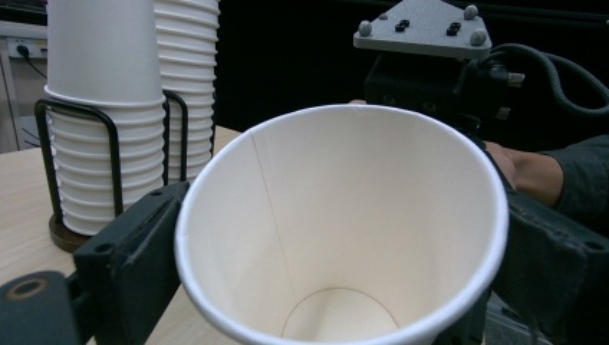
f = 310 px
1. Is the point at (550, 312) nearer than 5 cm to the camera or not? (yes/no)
no
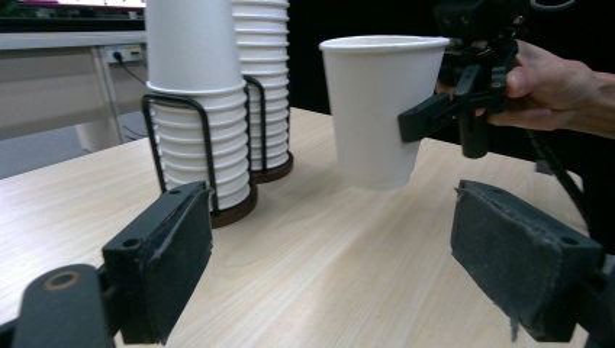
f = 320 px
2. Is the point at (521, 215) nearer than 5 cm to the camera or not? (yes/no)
no
